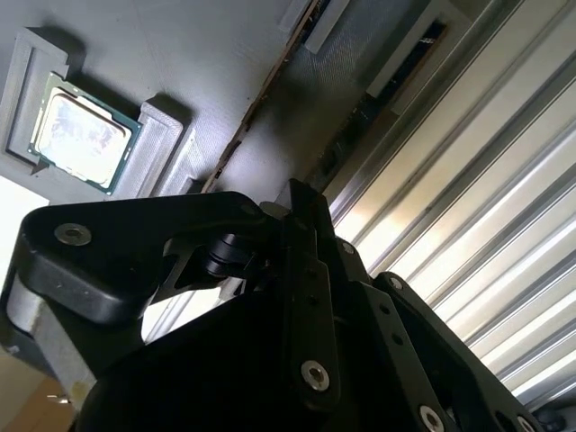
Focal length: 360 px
From the camera's point of view, which is nearer: point (249, 137) or point (468, 413)? Return JSON.
Answer: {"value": "point (468, 413)"}
Checking: how far is point (488, 391) from my camera right now in inches? Round it. Return JSON.
Answer: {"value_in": 3}
How much distance lies between point (468, 413) and point (249, 137), point to point in inches? Round it. Return JSON.
Answer: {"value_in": 5}
